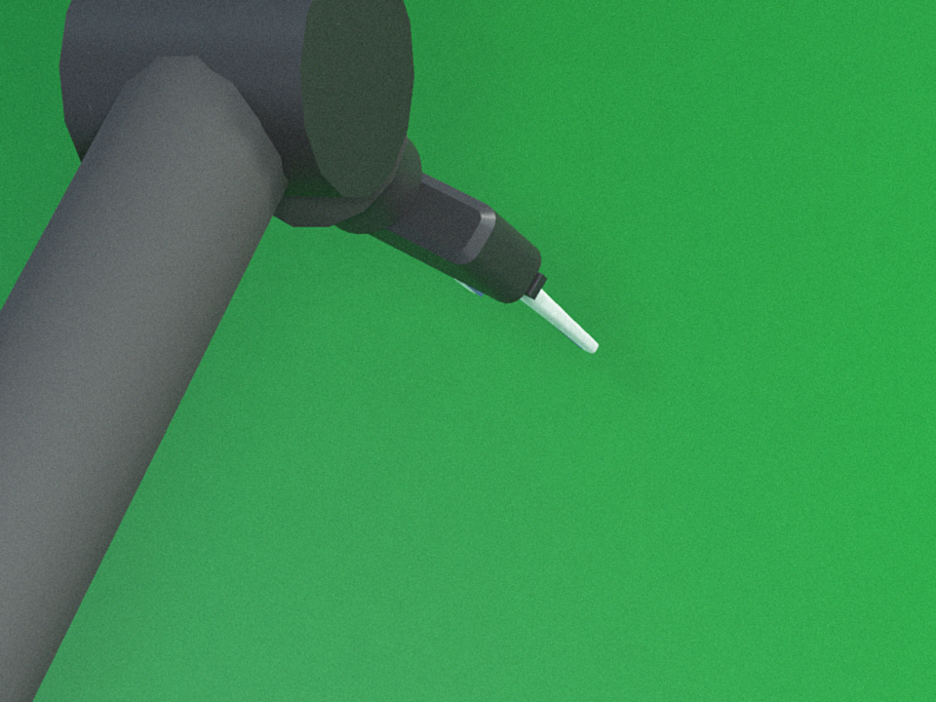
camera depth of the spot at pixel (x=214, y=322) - 122 cm
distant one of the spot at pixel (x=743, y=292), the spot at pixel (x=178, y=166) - The spot at pixel (x=743, y=292)
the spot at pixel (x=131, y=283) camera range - 119 cm
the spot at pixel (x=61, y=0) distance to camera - 213 cm
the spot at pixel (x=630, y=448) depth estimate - 180 cm
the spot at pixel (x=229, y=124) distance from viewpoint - 124 cm
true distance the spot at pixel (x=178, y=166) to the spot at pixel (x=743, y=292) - 66 cm
